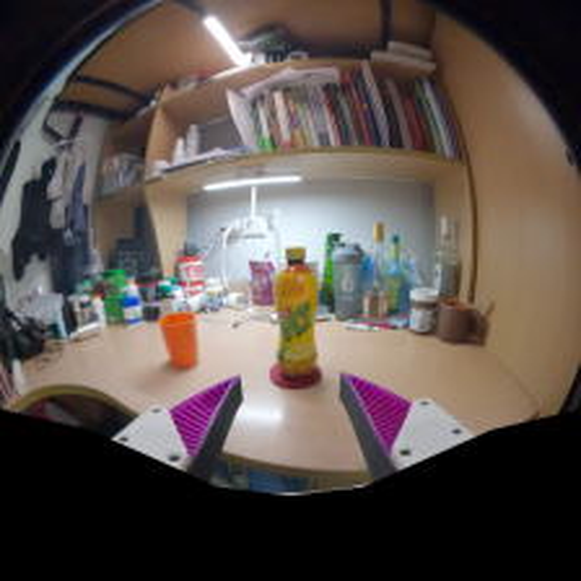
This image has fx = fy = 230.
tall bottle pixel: 299,317
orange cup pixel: 180,338
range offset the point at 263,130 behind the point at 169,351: 15.7 centimetres
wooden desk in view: Y
